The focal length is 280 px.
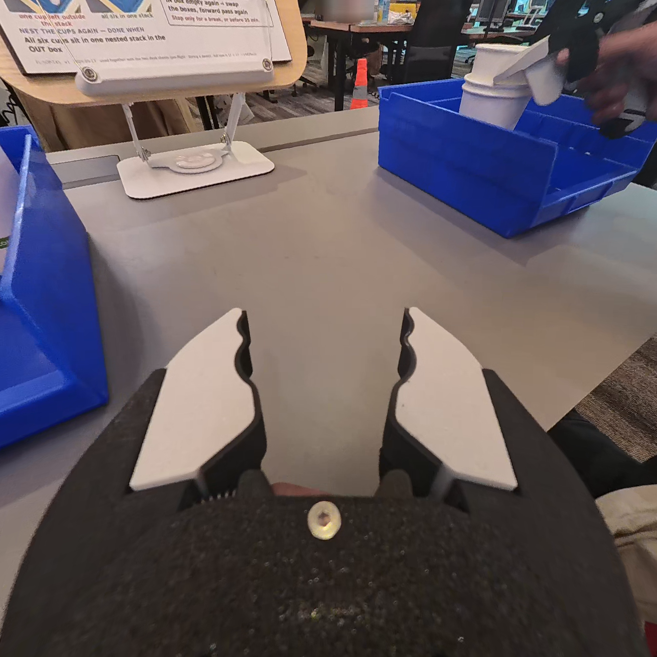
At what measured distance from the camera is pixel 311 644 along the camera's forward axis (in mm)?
37

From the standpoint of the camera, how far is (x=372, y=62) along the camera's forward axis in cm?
365.5

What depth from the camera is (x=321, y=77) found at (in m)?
4.313

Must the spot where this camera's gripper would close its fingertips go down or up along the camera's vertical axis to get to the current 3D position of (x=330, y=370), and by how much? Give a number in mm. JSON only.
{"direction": "down", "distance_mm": 42}

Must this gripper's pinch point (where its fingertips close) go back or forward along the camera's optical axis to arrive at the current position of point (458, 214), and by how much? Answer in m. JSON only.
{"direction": "forward", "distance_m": 0.228}

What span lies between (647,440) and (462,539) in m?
1.380

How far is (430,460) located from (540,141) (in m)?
0.333

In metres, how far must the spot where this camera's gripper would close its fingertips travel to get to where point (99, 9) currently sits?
0.401

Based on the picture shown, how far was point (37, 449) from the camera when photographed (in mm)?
173

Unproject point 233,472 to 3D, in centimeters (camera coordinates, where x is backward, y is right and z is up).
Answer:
(-6.8, -2.3, -3.5)

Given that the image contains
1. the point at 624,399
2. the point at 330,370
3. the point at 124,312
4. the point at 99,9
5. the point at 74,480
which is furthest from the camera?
the point at 624,399

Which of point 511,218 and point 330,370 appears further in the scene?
point 511,218

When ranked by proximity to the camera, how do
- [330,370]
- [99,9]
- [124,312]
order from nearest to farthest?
[330,370] → [124,312] → [99,9]

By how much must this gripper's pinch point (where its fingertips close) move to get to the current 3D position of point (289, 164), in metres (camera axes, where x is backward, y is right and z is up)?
(-0.333, -0.066, 0.273)

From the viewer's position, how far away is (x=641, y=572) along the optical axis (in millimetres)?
201

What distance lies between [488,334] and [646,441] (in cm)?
118.2

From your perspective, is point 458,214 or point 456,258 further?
point 458,214

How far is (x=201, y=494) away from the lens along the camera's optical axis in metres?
0.062

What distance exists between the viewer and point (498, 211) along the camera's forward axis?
1.069 feet

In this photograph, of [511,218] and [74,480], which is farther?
[511,218]

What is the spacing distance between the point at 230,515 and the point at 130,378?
204 mm

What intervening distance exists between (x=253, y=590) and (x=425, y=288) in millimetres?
270

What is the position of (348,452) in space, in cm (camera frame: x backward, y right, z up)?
(-17.5, 1.3, -7.9)

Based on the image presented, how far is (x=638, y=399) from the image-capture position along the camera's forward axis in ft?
3.284

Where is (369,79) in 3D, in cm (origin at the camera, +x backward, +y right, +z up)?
(-411.4, 61.0, 371.0)

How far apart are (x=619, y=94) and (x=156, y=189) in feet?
1.858

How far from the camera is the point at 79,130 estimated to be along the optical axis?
3.909 ft
